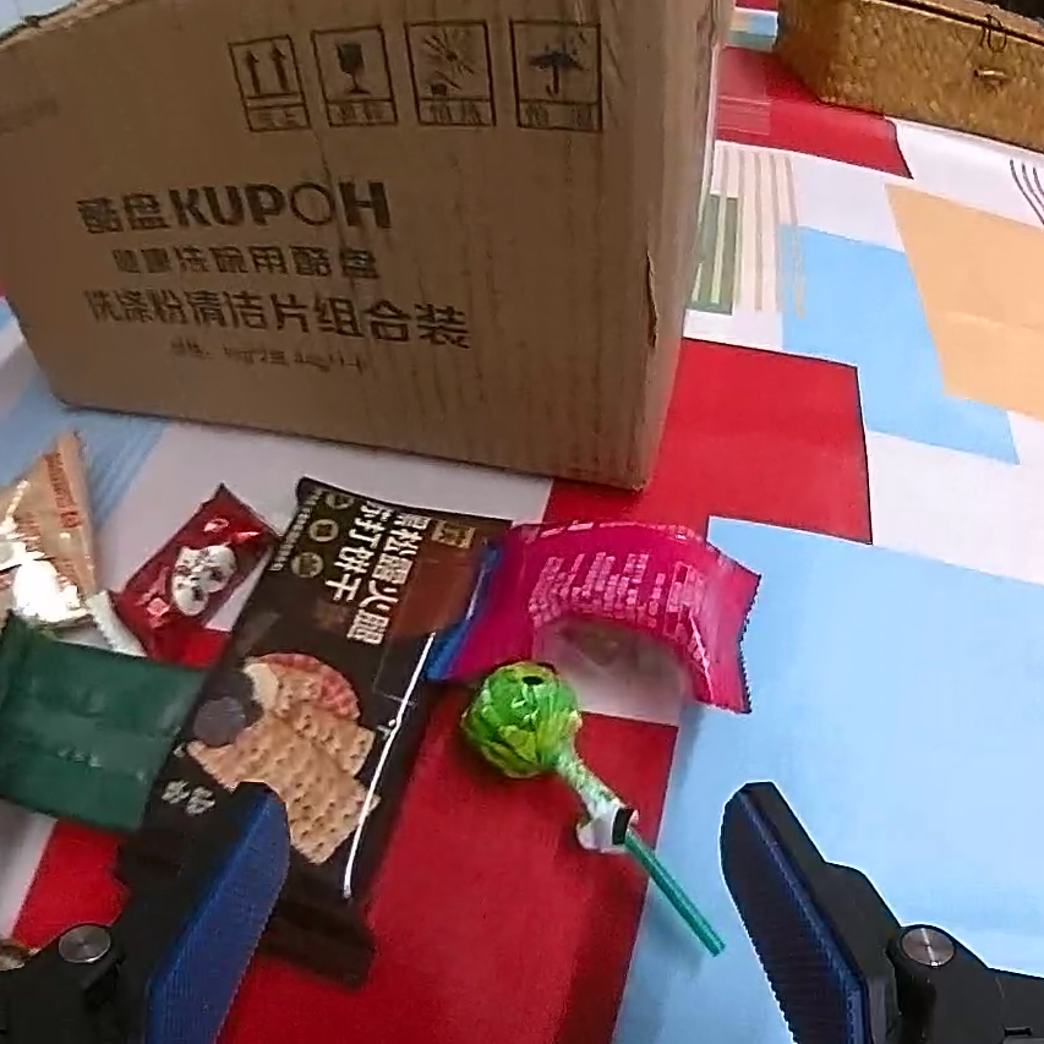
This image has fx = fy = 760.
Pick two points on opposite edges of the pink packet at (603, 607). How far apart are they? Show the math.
Physical span ≈ 6.3 cm
Edges: (481, 594), (744, 623)
Span in pixels = √((744 − 481)² + (623 − 594)²) = 265 px
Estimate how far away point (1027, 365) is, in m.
0.245
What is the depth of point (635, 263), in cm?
14.9
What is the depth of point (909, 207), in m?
0.320
